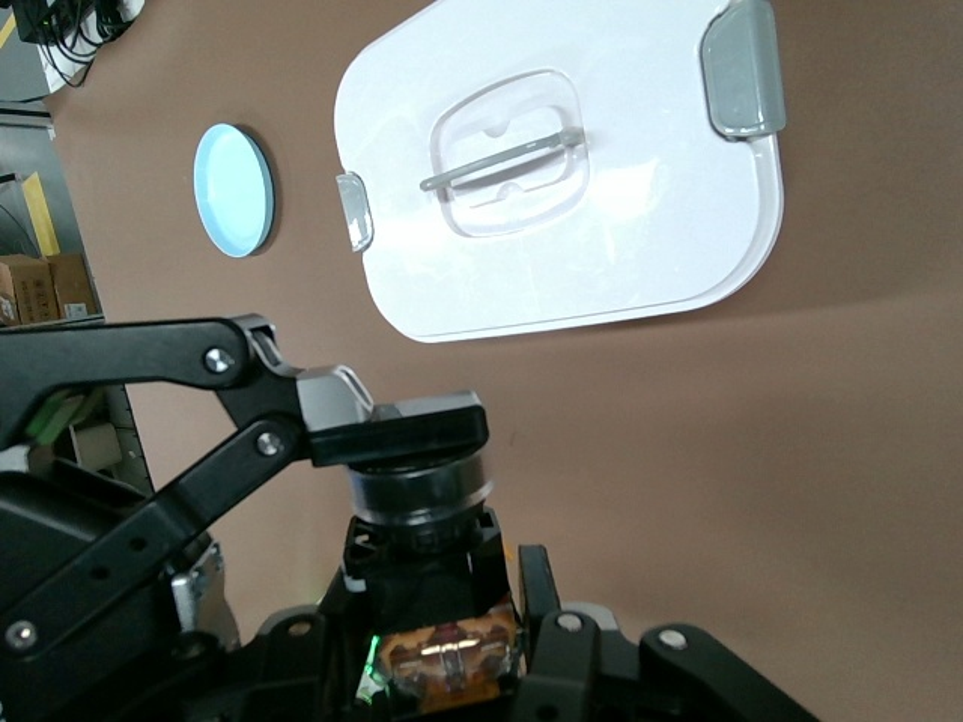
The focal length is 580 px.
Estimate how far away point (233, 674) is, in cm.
10.8
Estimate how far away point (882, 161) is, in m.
0.40
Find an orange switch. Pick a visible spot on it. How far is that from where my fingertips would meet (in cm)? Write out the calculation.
Where the fingertips would meet: at (446, 575), depth ≈ 16.4 cm
Orange switch: at (446, 658), depth ≈ 13.3 cm
Forward = object depth - fingertip depth = 13.3 - 16.4 = -3.1 cm
Right of the fingertips ≈ 0.2 cm
Down from the fingertips ≈ 0.8 cm
Total distance = sqrt(forward^2 + right^2 + down^2) = sqrt((-3.1)^2 + 0.2^2 + 0.8^2) = 3.2 cm
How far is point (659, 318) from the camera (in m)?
0.52
